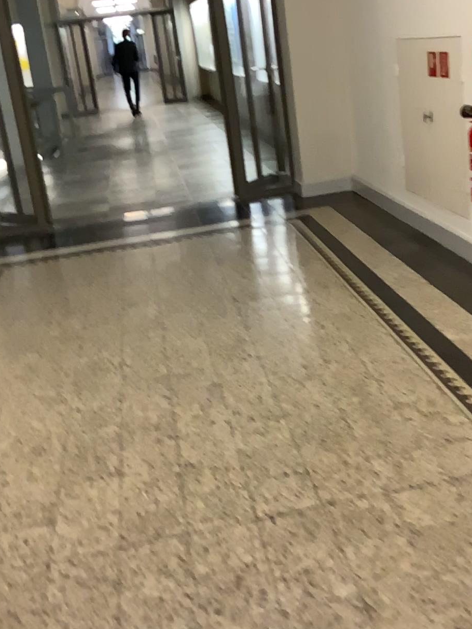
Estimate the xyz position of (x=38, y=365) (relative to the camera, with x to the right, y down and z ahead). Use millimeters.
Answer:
(-925, 234, 3928)

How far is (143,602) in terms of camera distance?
2.20m

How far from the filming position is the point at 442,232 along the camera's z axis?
4.92 metres

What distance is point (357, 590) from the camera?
6.96 ft

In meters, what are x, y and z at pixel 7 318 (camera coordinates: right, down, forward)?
(-1.28, 0.02, 4.69)

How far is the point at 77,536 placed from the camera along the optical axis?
253 cm

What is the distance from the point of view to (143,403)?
11.0ft

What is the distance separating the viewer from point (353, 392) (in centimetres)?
319

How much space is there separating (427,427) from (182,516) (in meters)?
0.90

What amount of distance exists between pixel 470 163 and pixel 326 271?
1.02 m

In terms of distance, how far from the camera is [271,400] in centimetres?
322

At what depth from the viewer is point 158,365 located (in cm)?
372

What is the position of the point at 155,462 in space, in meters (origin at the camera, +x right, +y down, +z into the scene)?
(-0.28, 0.50, 2.88)

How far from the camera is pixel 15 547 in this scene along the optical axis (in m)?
2.52
